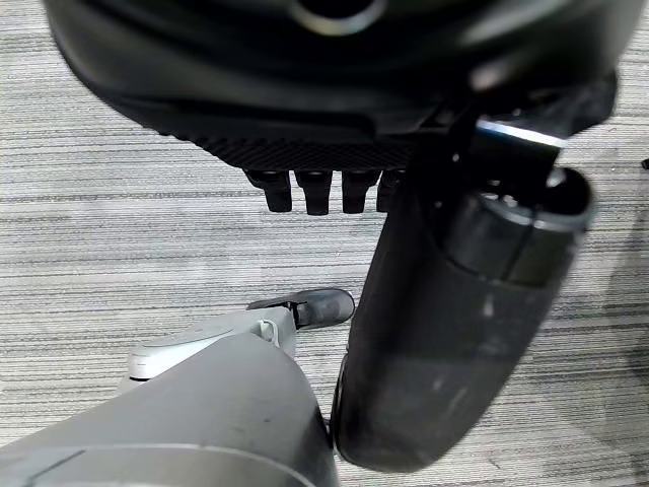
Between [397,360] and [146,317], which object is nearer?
[397,360]

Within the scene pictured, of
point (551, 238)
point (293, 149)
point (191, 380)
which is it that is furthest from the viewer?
point (191, 380)

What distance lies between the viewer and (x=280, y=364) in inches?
5.82

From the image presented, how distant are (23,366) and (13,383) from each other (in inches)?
1.42

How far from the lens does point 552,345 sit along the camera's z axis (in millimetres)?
582

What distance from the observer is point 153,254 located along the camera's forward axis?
1.826ft

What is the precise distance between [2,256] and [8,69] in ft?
1.119

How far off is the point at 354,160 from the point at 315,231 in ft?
1.609

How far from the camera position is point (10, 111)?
549 mm

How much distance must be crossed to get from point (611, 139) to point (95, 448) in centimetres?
81.9

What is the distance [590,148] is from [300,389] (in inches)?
28.41

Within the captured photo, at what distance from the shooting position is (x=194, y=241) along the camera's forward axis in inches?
22.00

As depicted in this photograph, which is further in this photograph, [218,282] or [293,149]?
[218,282]

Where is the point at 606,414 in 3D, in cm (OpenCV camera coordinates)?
(50.6, 30.1, 58.5)

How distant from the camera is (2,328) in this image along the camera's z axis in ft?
1.803

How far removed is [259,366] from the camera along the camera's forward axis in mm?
138

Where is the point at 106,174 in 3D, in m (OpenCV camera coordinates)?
(-0.420, -0.147, 0.554)

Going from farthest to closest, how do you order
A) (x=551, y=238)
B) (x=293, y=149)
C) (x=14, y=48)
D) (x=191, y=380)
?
1. (x=14, y=48)
2. (x=191, y=380)
3. (x=293, y=149)
4. (x=551, y=238)

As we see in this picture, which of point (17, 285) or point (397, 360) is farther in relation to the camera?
point (17, 285)

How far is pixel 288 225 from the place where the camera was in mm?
565

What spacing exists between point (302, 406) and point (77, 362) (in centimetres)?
65.4

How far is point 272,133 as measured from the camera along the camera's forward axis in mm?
61

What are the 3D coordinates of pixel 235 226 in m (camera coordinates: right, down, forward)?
(-0.191, -0.053, 0.562)
